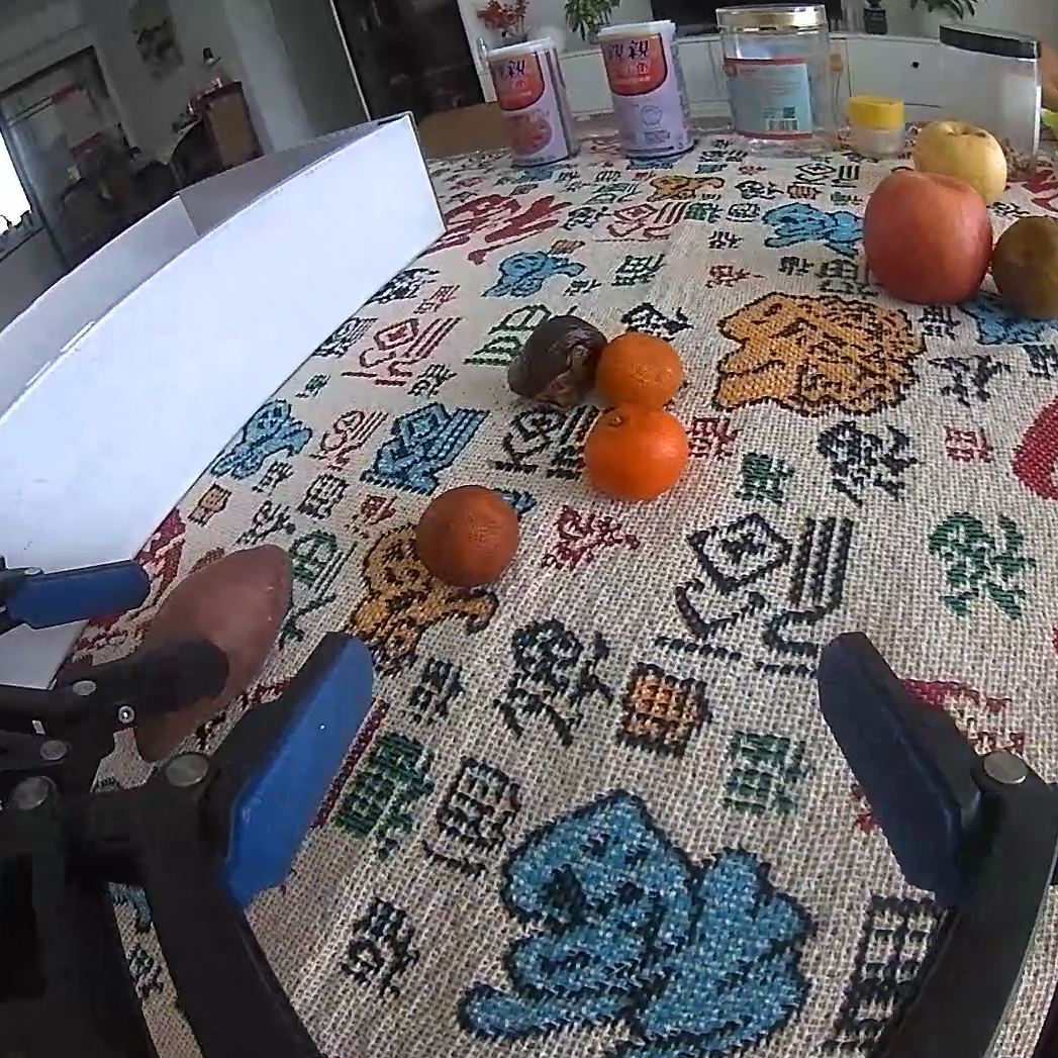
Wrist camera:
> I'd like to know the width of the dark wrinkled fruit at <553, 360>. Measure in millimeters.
It measures about 32 millimeters.
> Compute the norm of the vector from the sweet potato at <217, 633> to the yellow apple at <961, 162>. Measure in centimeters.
They're about 45 centimeters apart.
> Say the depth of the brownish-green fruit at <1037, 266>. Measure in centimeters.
Somewhere near 21 centimeters.
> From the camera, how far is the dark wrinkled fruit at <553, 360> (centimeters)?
Close to 23 centimeters.
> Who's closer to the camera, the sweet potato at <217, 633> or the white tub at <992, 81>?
The sweet potato, it seems.
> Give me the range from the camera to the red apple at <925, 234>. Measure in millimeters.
That's 230 millimeters.
